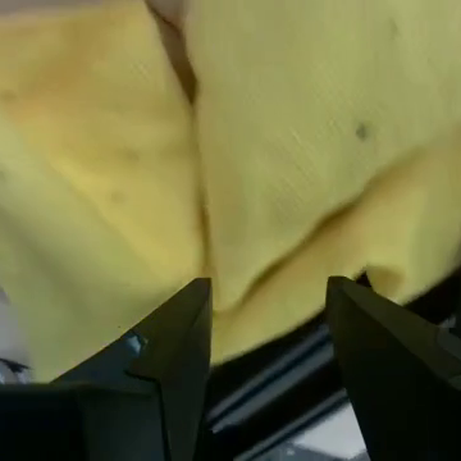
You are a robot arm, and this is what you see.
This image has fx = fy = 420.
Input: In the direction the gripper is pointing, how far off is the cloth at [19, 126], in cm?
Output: Approximately 2.5 centimeters.
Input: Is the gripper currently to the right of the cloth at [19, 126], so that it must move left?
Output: Yes
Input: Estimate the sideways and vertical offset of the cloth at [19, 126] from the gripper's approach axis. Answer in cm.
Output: 7.4 centimeters to the left, 4.2 centimeters up.
